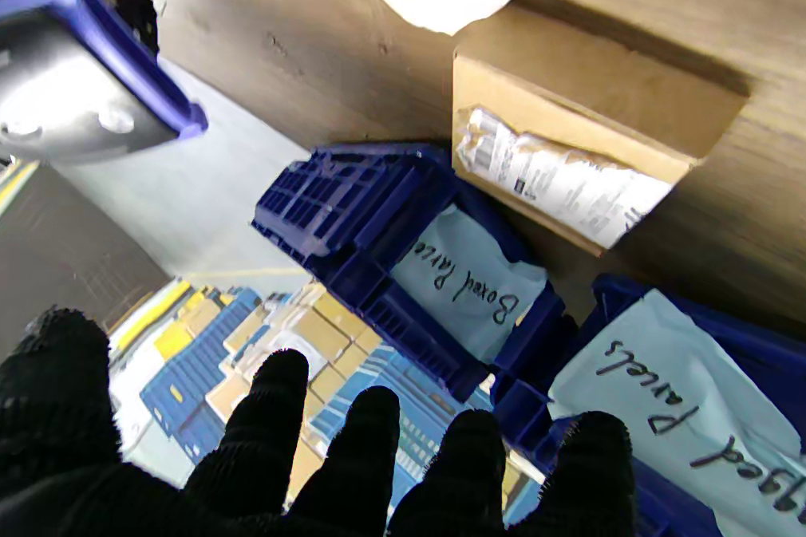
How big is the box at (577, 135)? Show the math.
Actual size: about 10.3 cm
Edge pixels: (453, 82), (680, 179)
Apparent size = sqrt((680 - 453)^2 + (179 - 82)^2) = 247 px
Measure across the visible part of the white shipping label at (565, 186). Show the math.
Actual size: about 9.9 cm
Edge pixels: (459, 145), (642, 217)
Apparent size = sqrt((642 - 459)^2 + (217 - 145)^2) = 197 px
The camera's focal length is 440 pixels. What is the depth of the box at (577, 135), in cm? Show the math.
Depth = focal length * actual size / apparent size = 440 * 10.3 / 247 = 18.3 cm
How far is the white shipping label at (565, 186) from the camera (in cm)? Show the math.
Depth = focal length * actual size / apparent size = 440 * 9.9 / 197 = 22.1 cm
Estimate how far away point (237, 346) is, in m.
0.65
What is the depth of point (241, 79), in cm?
62.5
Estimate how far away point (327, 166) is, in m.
0.45
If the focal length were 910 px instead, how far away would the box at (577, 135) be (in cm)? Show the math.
Depth = focal length * actual size / apparent size = 910 * 10.3 / 247 = 37.9 cm
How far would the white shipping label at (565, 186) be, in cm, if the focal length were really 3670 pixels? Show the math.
Depth = focal length * actual size / apparent size = 3670 * 9.9 / 197 = 184.4 cm
